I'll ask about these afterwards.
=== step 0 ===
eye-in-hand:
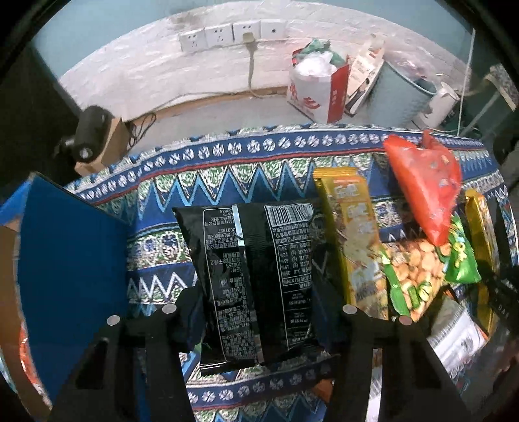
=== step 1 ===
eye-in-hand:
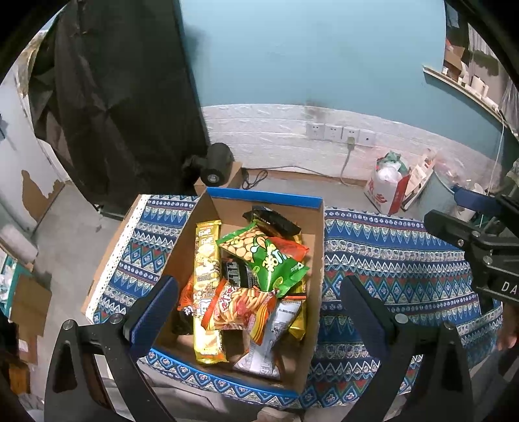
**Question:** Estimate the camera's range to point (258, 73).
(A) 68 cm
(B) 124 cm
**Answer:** A

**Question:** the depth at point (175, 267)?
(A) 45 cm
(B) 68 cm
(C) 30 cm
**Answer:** C

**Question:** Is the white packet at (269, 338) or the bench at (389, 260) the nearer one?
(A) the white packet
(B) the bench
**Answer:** A

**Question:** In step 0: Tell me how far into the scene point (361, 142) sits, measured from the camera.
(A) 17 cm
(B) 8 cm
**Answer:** A

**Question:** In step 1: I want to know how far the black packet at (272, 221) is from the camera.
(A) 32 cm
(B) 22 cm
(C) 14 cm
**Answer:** A

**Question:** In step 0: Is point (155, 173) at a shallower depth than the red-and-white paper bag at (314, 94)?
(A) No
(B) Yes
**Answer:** B

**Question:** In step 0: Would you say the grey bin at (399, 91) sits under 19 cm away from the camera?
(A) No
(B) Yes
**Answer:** A

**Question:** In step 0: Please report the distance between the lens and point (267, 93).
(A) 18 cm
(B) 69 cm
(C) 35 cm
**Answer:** B

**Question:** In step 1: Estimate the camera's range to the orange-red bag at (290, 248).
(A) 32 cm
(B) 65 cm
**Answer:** A

